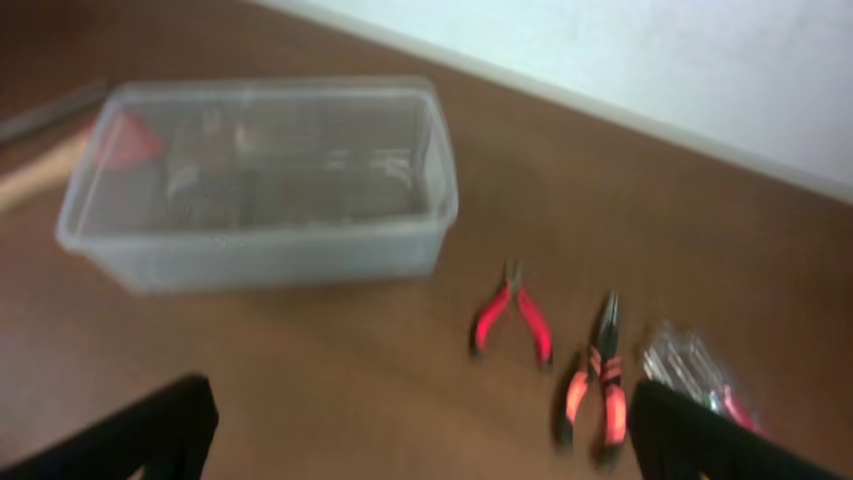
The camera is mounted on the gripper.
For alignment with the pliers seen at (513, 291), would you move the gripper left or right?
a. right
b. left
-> a
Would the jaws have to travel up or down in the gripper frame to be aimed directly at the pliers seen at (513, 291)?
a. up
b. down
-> b
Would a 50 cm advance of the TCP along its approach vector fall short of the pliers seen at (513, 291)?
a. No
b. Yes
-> a
